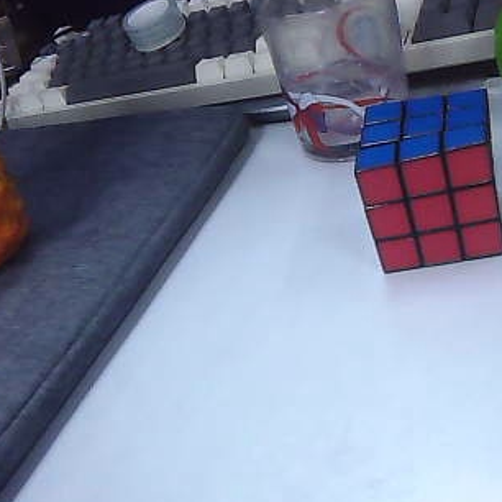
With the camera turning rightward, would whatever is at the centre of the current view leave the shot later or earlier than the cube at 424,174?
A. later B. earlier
B. earlier
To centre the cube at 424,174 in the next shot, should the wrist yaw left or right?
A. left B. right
B. right
